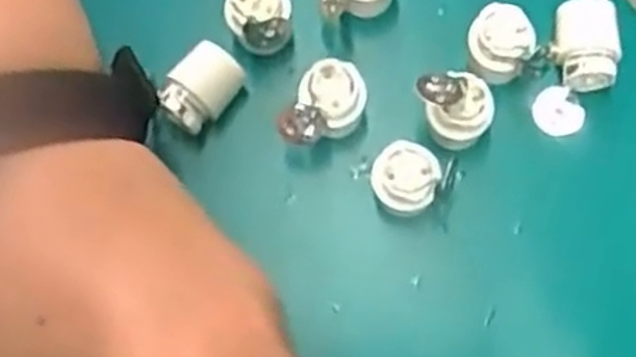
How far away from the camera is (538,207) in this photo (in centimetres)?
30.3

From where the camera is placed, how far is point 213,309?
241 millimetres

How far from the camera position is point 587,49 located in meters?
0.296

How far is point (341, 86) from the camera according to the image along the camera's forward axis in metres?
0.292

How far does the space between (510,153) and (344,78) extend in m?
0.064

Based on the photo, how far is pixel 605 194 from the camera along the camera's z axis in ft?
1.000

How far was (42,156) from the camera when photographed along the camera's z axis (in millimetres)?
244

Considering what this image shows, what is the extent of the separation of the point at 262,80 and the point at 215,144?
0.027 m

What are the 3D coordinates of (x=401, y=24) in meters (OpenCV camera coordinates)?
(0.030, -0.056, 0.331)

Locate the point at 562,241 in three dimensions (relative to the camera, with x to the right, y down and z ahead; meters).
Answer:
(0.080, 0.021, 0.301)

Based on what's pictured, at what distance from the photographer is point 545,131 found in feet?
1.019

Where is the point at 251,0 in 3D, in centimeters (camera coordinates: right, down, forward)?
(-2.2, -5.8, 30.2)

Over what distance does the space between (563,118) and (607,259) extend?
4.9 cm

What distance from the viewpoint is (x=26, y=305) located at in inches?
9.14

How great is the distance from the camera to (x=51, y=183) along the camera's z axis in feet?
0.794

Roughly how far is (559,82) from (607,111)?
2.0cm
